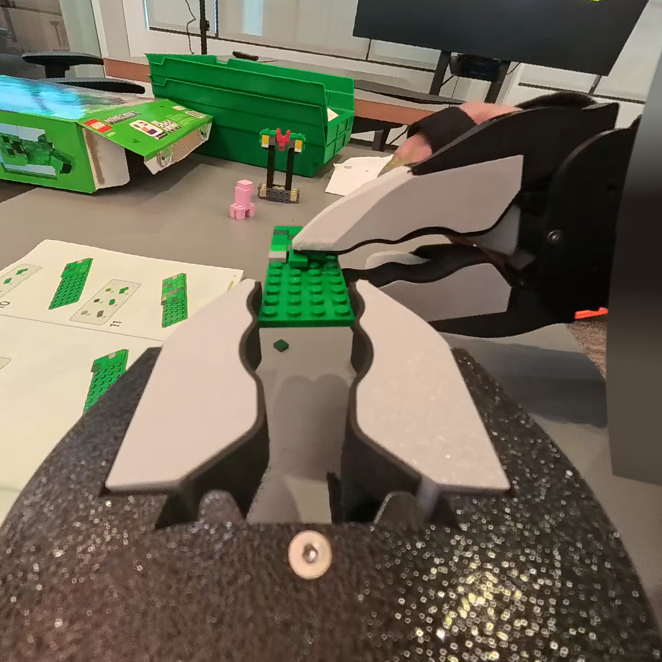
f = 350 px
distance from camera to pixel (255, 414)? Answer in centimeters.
7.5
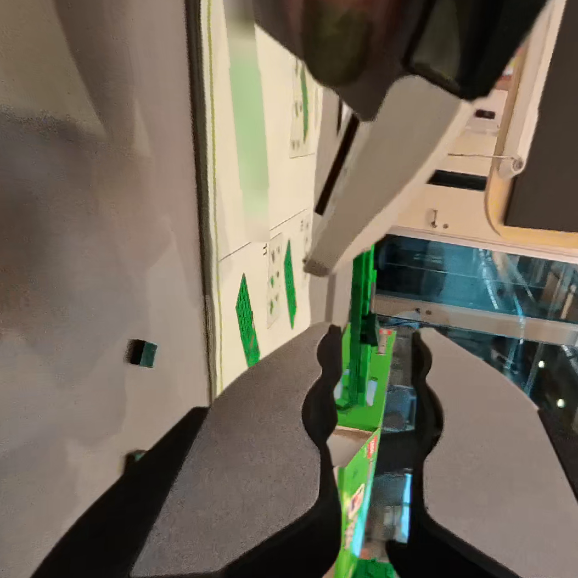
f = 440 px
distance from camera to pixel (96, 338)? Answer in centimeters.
13.4
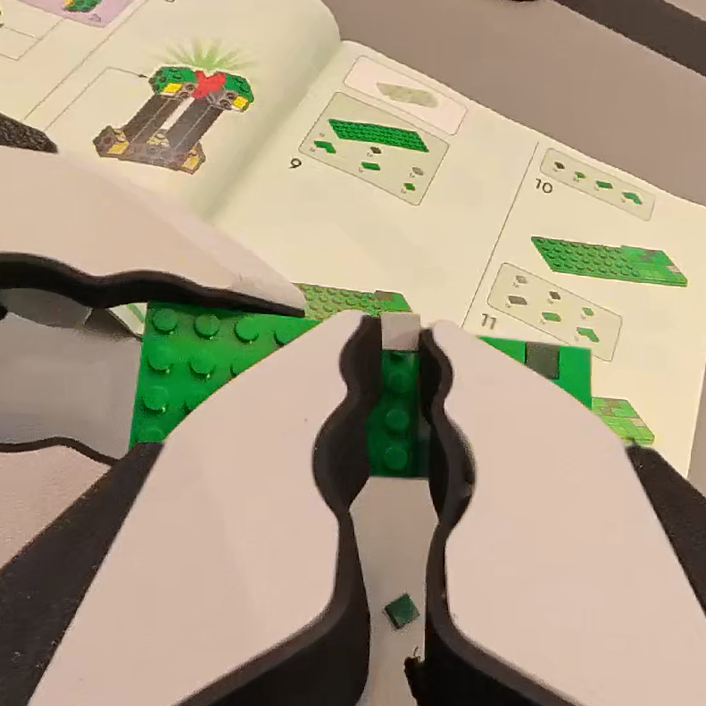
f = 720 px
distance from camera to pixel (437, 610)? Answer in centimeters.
7.2
